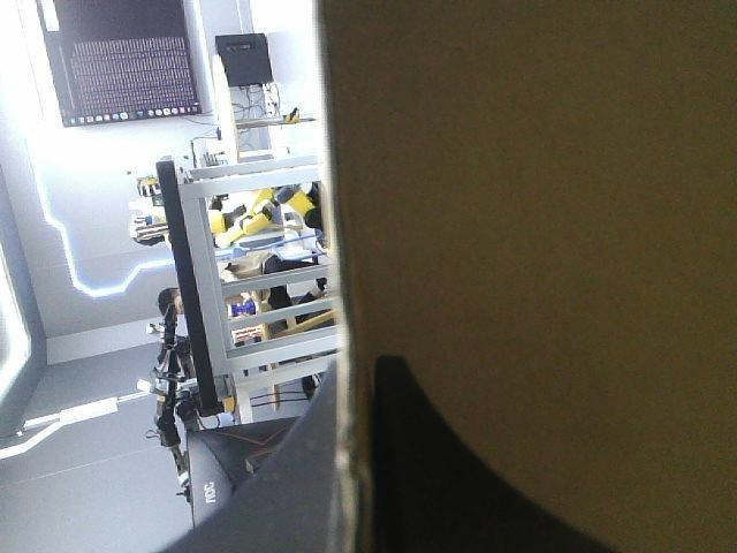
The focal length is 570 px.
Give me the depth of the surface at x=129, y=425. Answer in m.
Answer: 3.60 m
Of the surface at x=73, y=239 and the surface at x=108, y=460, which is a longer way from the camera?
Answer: the surface at x=73, y=239
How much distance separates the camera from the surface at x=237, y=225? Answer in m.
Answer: 3.74 m
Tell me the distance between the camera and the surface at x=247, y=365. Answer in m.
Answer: 1.83 m
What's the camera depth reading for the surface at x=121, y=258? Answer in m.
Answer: 4.63 m
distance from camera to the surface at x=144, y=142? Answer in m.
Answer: 4.70 m
